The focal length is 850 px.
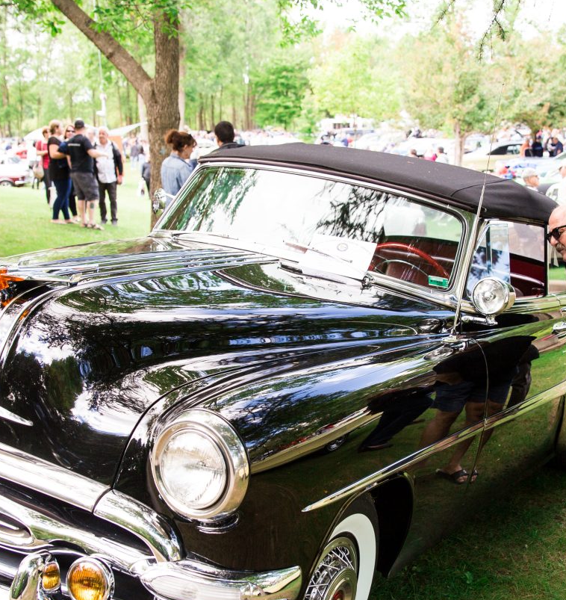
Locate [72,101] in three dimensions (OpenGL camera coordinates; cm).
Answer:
(-1489, 1409, -6235)

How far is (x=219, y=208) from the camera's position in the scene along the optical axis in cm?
432

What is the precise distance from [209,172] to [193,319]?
1.64m

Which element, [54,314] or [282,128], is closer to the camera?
[54,314]

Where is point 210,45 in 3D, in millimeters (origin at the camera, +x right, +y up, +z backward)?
(-3064, 10924, -37373)

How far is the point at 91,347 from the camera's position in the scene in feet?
9.13

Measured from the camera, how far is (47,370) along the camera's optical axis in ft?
8.98

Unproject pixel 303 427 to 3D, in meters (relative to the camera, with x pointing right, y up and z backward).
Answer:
(0.06, -0.38, -2.52)

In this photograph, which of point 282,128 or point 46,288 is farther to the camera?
point 282,128

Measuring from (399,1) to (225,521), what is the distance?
32.5 ft

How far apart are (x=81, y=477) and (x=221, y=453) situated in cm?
45

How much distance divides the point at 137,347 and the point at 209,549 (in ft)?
2.52

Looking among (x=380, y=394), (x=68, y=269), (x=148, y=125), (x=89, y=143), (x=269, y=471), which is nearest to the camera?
(x=269, y=471)

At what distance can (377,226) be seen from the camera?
12.6ft

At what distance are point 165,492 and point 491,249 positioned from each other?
2139 millimetres

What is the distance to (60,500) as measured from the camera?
2.49m

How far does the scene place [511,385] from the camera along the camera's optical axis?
3.76 metres

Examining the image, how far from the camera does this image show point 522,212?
413 centimetres

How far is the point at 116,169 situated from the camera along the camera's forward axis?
17.3 meters

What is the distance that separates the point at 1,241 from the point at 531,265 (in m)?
9.07

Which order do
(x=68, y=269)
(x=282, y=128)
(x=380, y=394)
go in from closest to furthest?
(x=380, y=394) < (x=68, y=269) < (x=282, y=128)

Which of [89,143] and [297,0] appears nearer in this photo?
[297,0]

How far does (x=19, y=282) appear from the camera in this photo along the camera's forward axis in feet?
10.1
